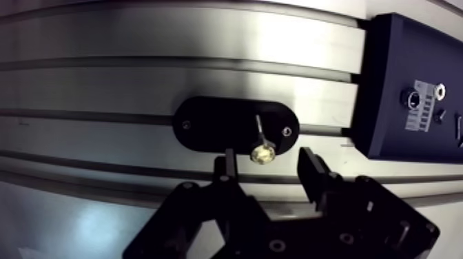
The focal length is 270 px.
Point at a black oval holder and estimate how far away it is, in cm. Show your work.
Location: (206, 124)
Edge pixels: (171, 122), (300, 130)
Size in the image = √((300 - 171)² + (130 - 122)²) = 129 px
Physical size ≈ 10.6 cm
Distance = focal length · physical size / size in the image = 270 · 10.6 / 129 = 22.2 cm
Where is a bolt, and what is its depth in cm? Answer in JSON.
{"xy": [262, 151], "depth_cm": 17.5}
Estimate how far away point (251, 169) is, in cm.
23.5
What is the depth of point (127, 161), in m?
0.23
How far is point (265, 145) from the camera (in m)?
0.18
